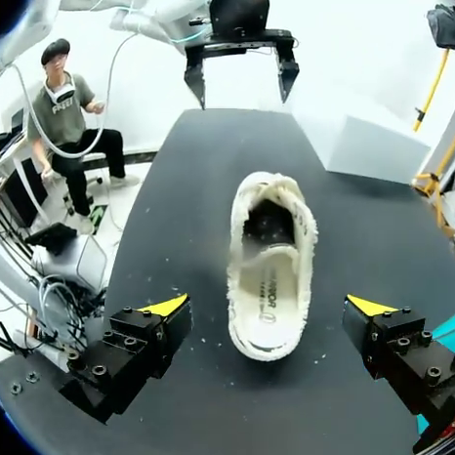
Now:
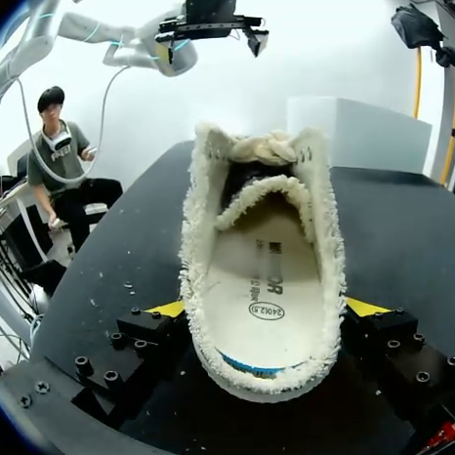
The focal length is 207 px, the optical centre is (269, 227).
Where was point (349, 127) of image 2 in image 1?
[351, 140]
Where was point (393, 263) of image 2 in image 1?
[349, 281]
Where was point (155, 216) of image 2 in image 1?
[182, 220]
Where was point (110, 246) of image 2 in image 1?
[149, 249]
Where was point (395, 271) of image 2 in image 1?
[348, 289]
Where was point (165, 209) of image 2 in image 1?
[189, 213]
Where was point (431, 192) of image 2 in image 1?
[409, 210]
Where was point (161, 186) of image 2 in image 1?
[179, 180]
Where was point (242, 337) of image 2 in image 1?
[257, 329]
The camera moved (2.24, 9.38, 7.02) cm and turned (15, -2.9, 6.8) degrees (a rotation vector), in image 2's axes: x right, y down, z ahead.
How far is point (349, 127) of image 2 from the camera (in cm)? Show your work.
Same point in image 1: (351, 140)
Lens distortion: too large to triangulate
Estimated depth ≈ 34.3 cm
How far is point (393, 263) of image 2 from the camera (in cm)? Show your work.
Same point in image 1: (349, 281)
Lens distortion: too large to triangulate
Estimated depth ≈ 16.2 cm
